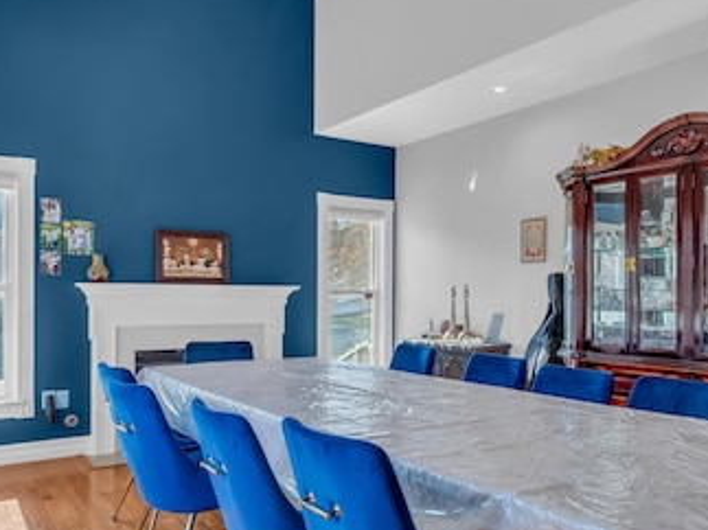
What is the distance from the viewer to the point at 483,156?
18.3 ft

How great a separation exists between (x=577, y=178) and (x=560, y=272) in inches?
31.8

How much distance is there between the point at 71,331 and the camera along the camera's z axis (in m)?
5.20

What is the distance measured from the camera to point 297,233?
6.11m

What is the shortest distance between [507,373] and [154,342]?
3073mm

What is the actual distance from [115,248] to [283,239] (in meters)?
1.34

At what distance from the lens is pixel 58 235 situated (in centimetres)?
516

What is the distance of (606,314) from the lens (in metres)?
3.98

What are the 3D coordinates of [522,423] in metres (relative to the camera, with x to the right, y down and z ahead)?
(0.54, 0.50, 2.14)

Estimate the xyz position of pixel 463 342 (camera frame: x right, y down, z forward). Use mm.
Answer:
(867, 610, 5337)

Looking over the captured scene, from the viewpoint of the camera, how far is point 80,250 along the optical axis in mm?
5235

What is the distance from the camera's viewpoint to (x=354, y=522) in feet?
4.78

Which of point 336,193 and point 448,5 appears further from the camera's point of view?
point 336,193

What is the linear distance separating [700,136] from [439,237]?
2824mm

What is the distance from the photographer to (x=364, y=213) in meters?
6.50

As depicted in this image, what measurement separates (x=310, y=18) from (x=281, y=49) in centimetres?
40

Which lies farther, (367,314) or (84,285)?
(367,314)

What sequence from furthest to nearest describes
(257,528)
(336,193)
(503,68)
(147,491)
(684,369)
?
(336,193)
(503,68)
(684,369)
(147,491)
(257,528)

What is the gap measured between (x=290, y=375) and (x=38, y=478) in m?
2.18

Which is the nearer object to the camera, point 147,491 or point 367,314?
point 147,491

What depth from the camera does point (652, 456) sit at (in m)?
1.67

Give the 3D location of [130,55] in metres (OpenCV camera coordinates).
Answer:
(-1.60, -1.52, 5.44)

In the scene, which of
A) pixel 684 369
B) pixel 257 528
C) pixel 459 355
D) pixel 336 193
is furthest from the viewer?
pixel 336 193
